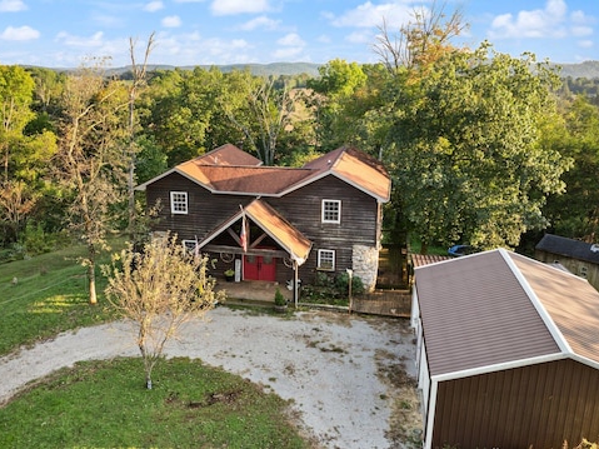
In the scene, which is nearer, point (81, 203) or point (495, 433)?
point (495, 433)

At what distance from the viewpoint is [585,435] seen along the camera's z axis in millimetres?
12899

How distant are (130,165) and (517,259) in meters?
18.9

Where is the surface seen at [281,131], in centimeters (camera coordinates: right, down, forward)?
(-183, -944, 5019)

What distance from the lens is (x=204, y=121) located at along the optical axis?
44467mm

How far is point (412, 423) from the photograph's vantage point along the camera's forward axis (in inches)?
592

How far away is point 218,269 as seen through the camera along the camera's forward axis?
25810 millimetres

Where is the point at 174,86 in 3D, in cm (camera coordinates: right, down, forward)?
(-1512, -1661, 5843)

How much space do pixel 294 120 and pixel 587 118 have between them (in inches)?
1039

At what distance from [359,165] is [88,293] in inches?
624

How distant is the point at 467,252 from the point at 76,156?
22649 mm

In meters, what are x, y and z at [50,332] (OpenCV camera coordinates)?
(-10.89, 4.71, 20.78)

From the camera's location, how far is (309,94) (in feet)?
183

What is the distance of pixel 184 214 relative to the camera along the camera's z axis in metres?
26.0

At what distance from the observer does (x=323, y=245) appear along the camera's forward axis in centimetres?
2499

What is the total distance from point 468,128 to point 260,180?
10.9 metres

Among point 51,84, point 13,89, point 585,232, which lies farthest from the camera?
point 51,84

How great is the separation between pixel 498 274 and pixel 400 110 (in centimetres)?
1230

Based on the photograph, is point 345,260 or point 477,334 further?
point 345,260

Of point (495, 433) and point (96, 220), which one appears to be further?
point (96, 220)

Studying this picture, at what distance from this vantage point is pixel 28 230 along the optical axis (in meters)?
36.8

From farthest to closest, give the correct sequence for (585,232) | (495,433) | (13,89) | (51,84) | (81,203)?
(51,84) > (13,89) > (585,232) > (81,203) > (495,433)

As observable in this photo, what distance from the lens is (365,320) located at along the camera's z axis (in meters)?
22.3
